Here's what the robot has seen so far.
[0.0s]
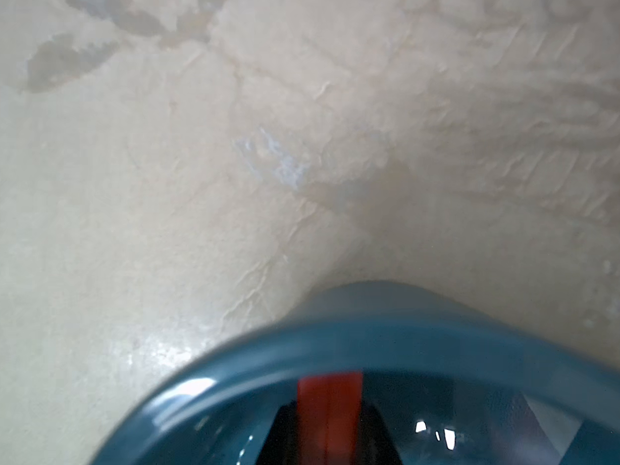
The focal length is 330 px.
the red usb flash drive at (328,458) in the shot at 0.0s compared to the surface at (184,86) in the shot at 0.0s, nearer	red usb flash drive at (328,458) in the shot at 0.0s
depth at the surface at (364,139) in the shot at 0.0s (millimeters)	101
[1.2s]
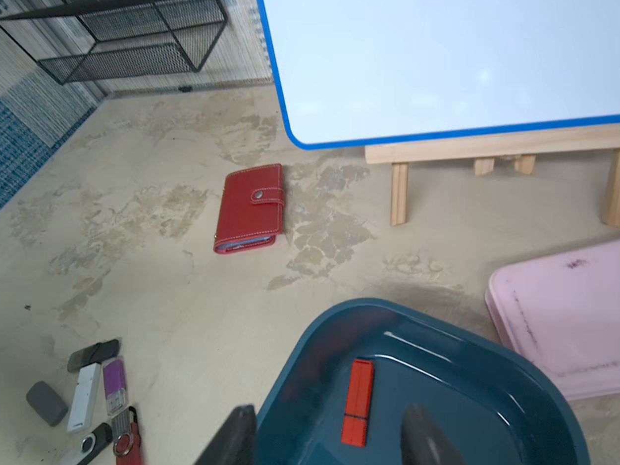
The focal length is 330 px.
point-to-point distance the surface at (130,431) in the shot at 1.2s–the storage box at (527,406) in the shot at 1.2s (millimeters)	309
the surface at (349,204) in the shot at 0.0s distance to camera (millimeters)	103
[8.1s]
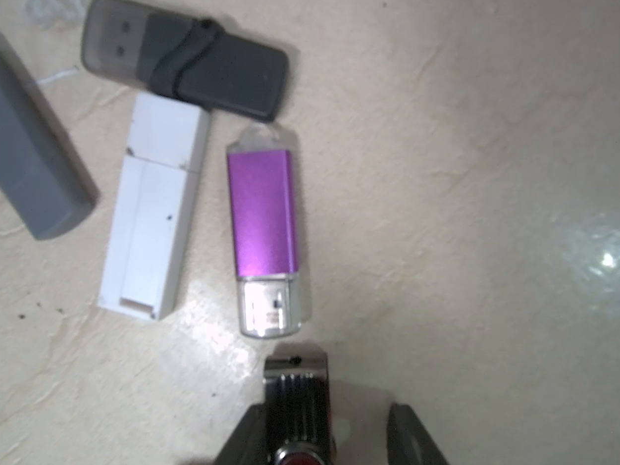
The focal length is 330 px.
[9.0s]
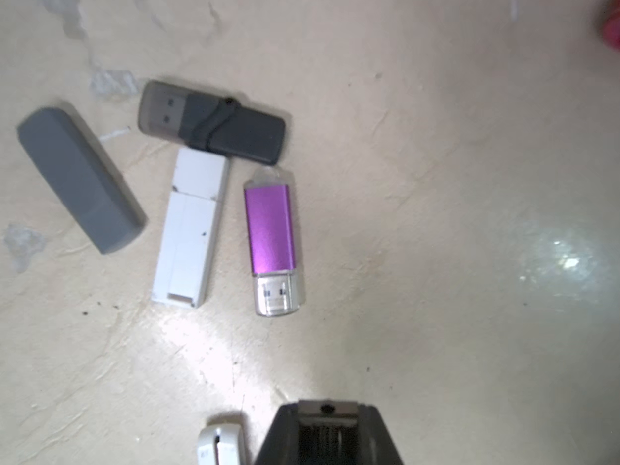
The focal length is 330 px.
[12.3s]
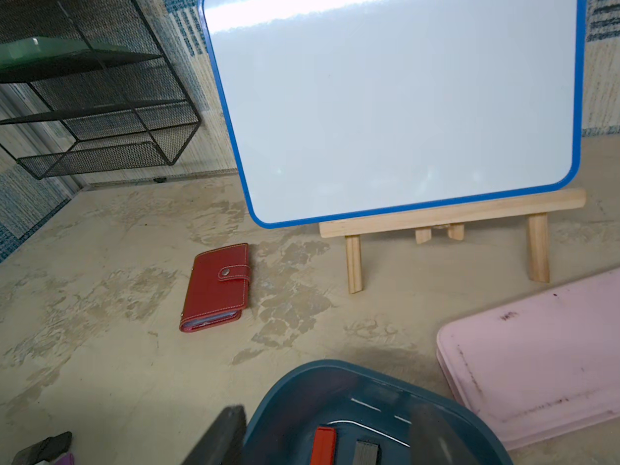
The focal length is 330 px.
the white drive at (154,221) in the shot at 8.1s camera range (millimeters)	94
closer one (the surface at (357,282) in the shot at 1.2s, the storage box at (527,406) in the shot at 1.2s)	storage box at (527,406) in the shot at 1.2s
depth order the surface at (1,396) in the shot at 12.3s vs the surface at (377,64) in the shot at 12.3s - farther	surface at (1,396) in the shot at 12.3s
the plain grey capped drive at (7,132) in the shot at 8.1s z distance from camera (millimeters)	97
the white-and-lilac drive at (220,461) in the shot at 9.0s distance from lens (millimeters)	133
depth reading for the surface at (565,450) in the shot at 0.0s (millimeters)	96
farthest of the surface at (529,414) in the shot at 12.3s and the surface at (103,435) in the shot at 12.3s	surface at (103,435) in the shot at 12.3s
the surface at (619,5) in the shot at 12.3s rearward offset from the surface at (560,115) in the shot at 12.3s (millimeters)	122
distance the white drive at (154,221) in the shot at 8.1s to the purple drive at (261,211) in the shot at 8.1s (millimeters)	30
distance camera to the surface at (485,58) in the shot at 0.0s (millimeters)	93
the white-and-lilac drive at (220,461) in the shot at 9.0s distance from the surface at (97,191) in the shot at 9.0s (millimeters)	109
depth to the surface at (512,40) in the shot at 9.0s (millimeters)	134
